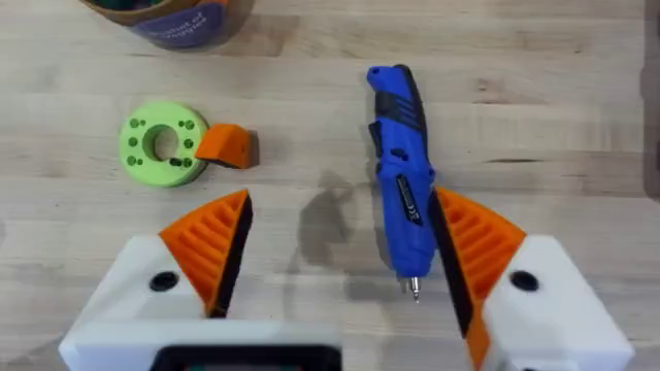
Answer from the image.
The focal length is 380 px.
Looking through the camera, the blue cylindrical screwdriver at pixel 401,186 is about 34.5 cm away.
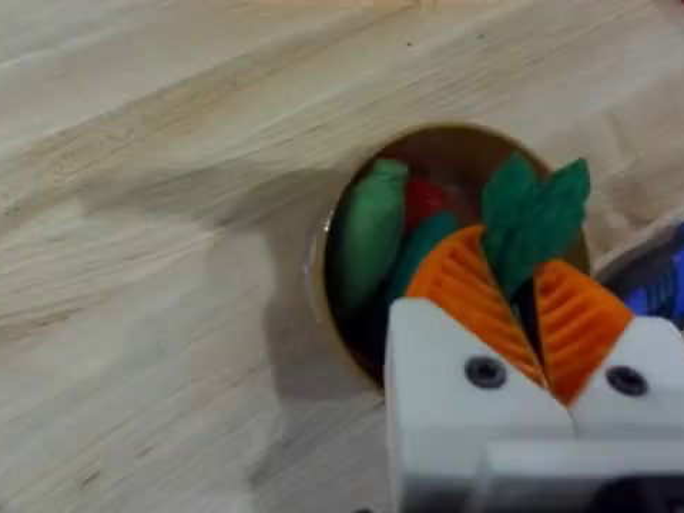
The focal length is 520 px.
Looking through the camera, the surface at 297,208 is about 33.4 cm away.
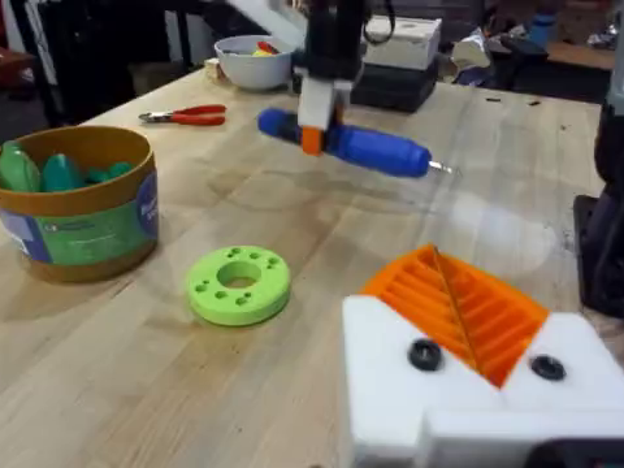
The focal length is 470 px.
Looking through the camera, the white bowl at pixel 252,63 is about 81.0 cm away.
